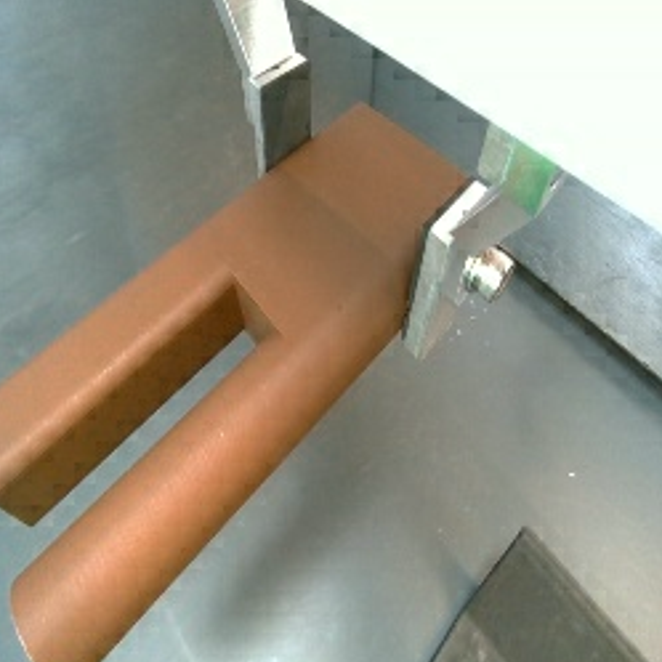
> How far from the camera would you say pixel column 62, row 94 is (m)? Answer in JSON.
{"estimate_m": 0.223}
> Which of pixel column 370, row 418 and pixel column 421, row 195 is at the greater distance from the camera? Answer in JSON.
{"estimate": "pixel column 370, row 418"}
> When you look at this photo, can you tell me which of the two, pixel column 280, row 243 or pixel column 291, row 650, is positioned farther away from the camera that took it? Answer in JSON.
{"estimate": "pixel column 291, row 650"}
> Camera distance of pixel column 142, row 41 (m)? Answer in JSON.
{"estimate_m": 0.241}
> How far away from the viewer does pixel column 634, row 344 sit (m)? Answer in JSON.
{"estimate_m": 0.236}
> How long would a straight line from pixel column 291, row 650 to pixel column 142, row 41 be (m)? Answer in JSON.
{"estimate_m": 0.259}
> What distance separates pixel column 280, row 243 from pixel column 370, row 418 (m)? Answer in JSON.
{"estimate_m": 0.113}
